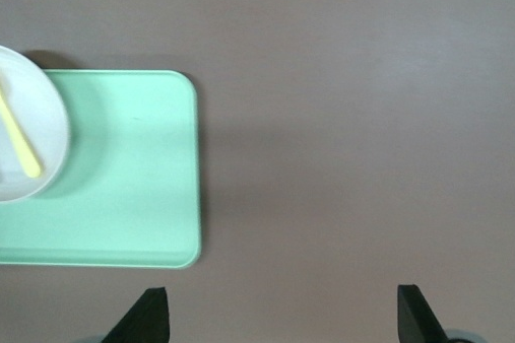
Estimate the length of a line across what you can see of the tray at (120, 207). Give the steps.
Physical size ≈ 26.7 cm
Edges: (91, 70), (91, 265)
Size in the image = 265 - 70 = 195 px
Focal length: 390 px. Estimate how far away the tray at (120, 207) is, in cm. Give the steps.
Depth = focal length · physical size / size in the image = 390 · 26.7 / 195 = 53.4 cm
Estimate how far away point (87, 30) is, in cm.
49.7
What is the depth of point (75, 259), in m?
0.544
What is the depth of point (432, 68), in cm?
48.7
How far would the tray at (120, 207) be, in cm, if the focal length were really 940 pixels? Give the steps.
Depth = focal length · physical size / size in the image = 940 · 26.7 / 195 = 128.7 cm
